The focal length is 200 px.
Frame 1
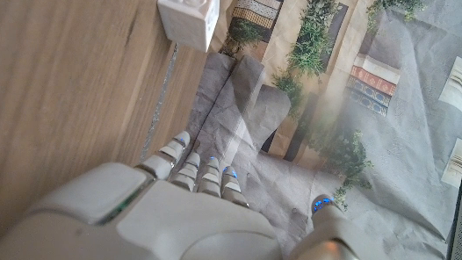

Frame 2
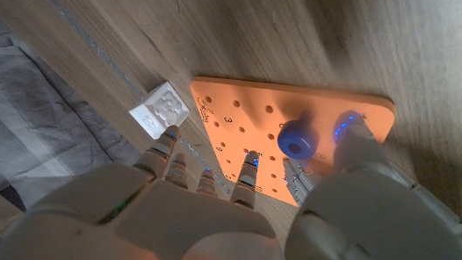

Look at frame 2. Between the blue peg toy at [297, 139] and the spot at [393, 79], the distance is seventy-six millimetres.
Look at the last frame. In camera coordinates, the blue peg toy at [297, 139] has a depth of one hundred fifty-eight millimetres.
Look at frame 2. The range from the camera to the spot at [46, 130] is four hundred thirty-nine millimetres.
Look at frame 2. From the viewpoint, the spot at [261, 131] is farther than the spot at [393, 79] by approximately eighty-nine millimetres.
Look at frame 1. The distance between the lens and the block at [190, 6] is two hundred five millimetres.
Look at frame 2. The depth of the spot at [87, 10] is two hundred sixty-three millimetres.
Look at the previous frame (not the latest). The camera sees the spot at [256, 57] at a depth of five hundred sixty-one millimetres.
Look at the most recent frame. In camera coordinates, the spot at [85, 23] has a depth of two hundred eighty-one millimetres.
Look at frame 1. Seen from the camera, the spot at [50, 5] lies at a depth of ninety-nine millimetres.
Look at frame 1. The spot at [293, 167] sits five hundred seventy-two millimetres from the camera.
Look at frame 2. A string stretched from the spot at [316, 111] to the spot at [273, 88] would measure forty-three millimetres.
